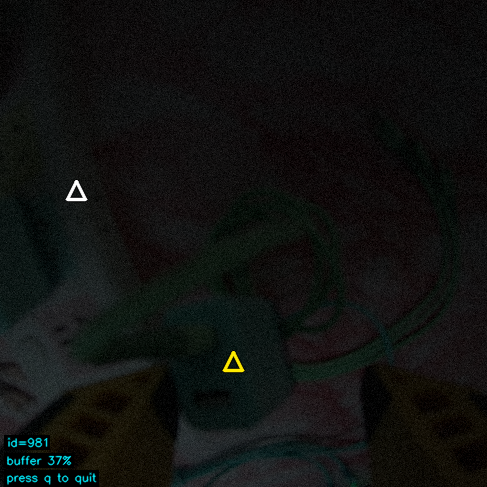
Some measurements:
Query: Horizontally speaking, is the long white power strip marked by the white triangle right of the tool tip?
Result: Nope
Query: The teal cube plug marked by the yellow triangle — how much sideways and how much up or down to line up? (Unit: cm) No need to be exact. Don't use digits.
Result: Left: one centimetre and up: two centimetres
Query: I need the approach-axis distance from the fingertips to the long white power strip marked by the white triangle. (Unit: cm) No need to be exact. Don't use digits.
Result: Four centimetres
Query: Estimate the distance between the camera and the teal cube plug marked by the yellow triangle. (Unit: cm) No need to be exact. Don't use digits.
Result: Seven centimetres
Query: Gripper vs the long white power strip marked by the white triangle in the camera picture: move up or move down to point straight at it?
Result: Up
